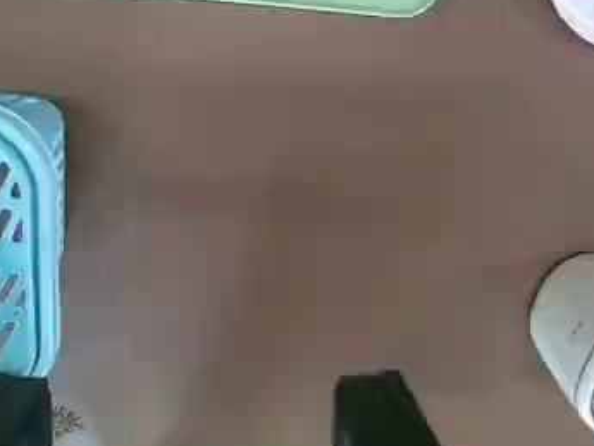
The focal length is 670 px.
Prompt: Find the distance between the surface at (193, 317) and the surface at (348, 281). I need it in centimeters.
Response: 16.0 cm

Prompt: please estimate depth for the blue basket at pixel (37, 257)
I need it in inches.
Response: 17.5 in

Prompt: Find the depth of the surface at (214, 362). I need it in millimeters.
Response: 699 mm

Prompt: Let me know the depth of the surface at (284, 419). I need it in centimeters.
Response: 73.3 cm

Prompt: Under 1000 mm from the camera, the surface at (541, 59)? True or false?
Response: true

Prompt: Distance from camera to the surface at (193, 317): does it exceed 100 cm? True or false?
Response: false

